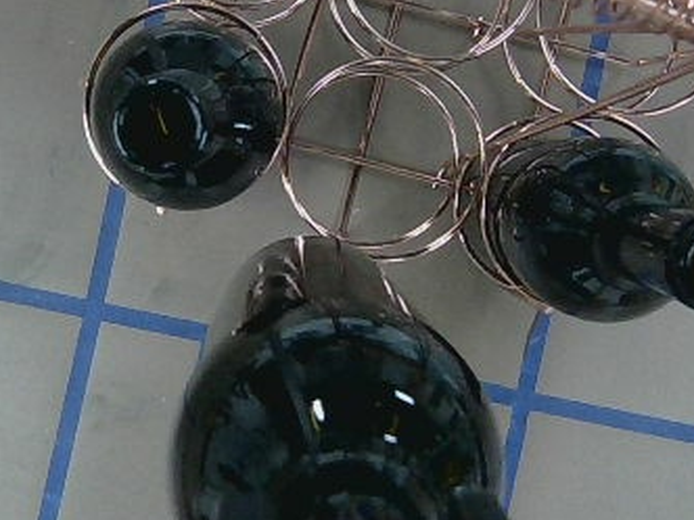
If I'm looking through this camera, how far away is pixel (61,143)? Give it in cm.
About 50.2 cm.
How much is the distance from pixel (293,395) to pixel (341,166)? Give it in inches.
About 13.1 in.
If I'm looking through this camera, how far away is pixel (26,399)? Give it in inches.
About 20.2 in.
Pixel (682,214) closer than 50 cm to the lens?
Yes.
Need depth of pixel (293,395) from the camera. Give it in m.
About 0.190 m.
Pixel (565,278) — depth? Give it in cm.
About 36.8 cm.
